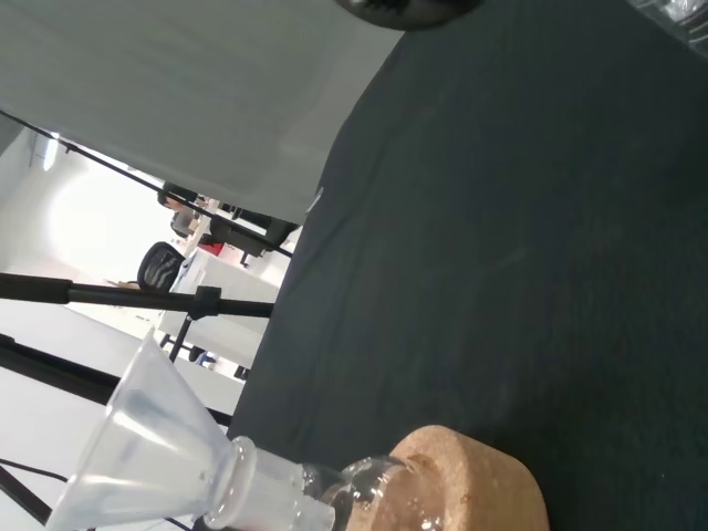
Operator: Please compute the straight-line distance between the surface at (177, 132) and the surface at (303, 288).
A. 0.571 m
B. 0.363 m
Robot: A
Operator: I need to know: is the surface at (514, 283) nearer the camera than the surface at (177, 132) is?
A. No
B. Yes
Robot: B
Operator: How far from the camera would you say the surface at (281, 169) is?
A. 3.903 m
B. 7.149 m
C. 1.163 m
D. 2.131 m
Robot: C
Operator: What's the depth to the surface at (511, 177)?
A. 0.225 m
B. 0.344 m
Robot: B
